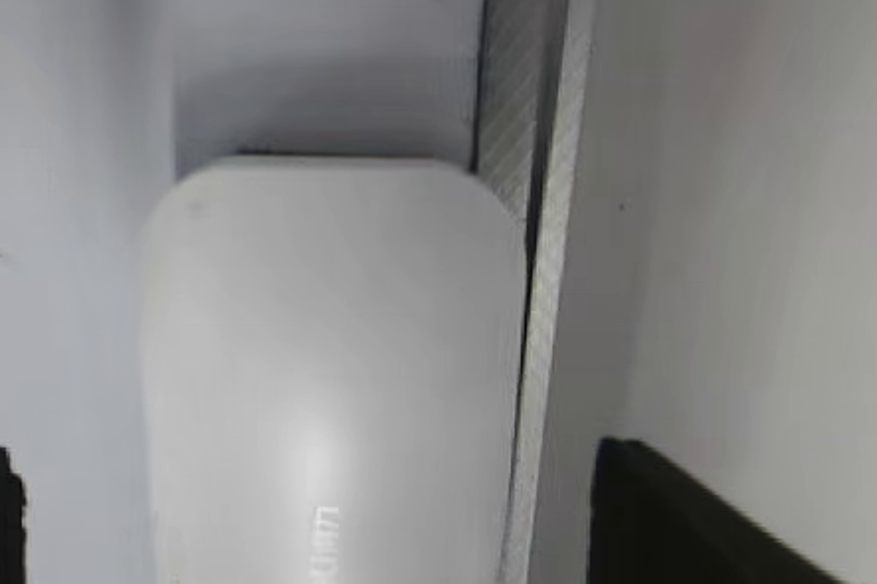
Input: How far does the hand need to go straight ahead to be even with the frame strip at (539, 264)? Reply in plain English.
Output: 0.068 m.
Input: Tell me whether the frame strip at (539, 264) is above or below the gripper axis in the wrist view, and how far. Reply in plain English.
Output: Should be 0.005 m up.
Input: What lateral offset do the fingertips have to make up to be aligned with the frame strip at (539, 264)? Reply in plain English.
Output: Roughly 0.046 m right for the frame strip at (539, 264).
